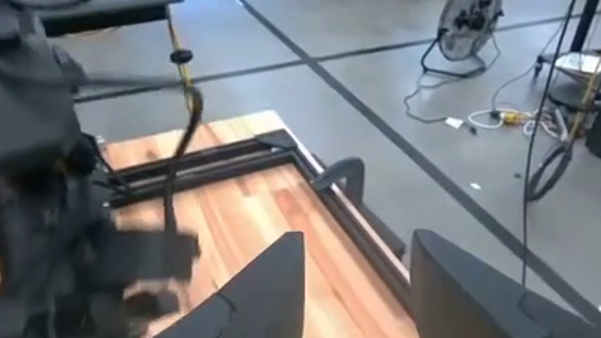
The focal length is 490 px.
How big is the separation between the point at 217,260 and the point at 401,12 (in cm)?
371.1

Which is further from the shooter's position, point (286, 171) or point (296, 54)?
point (296, 54)

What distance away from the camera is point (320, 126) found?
253.3 centimetres

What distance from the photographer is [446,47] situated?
3.10 m

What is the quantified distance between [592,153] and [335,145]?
51.11 inches

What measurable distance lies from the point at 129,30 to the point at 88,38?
274 mm

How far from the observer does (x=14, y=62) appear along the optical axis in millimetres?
241

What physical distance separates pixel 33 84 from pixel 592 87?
112.85 inches

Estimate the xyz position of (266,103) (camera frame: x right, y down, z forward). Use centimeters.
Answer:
(-18.5, -36.3, 271.6)

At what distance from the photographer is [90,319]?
0.914 ft

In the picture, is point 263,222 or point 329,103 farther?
point 329,103

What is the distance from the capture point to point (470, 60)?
10.631 feet

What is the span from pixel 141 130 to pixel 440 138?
151.0 cm

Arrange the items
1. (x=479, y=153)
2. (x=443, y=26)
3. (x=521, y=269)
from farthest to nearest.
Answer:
(x=443, y=26) → (x=479, y=153) → (x=521, y=269)

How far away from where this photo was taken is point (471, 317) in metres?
0.07

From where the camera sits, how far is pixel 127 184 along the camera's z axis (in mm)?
777

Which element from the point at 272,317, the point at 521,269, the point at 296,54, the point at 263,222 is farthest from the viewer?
the point at 296,54

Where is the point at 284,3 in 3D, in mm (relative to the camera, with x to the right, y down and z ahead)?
(-130, -1401, 4116)

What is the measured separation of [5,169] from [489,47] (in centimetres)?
363.7

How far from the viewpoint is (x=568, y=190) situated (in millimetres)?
2132

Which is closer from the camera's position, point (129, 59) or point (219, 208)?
point (219, 208)

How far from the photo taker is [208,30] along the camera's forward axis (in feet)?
11.76

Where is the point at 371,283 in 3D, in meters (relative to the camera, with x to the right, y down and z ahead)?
(0.095, 0.152, 0.643)
